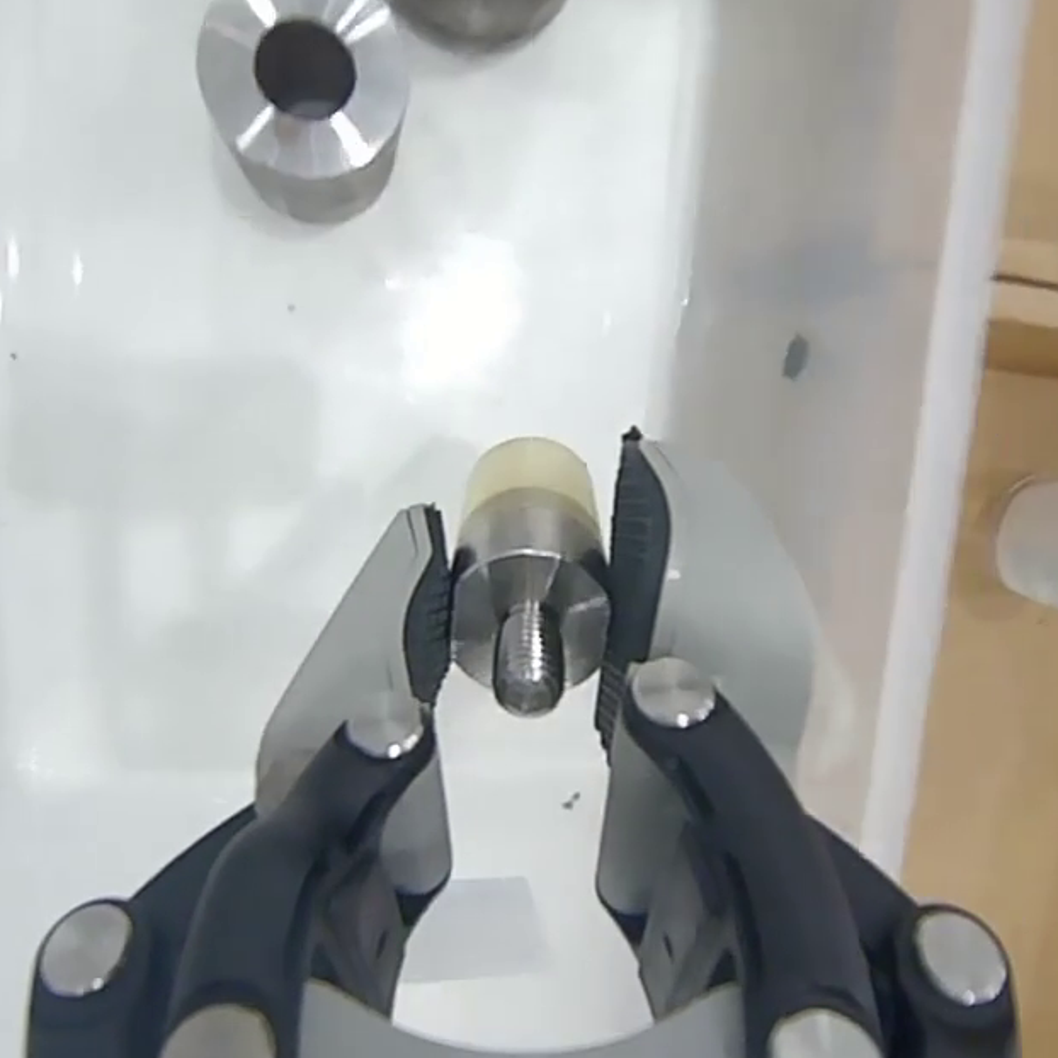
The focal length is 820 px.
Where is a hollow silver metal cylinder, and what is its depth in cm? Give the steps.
Position in the image: (303, 53)
Edges: (201, 92), (407, 92)
Span in the image = 407 − 201 = 206 px
Actual span ≈ 3.7 cm
Depth = focal length × actual span ÷ span in the image = 820 × 3.7 ÷ 206 = 14.7 cm
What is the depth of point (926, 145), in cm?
13.6
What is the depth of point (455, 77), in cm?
19.8
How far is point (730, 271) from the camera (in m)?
0.20
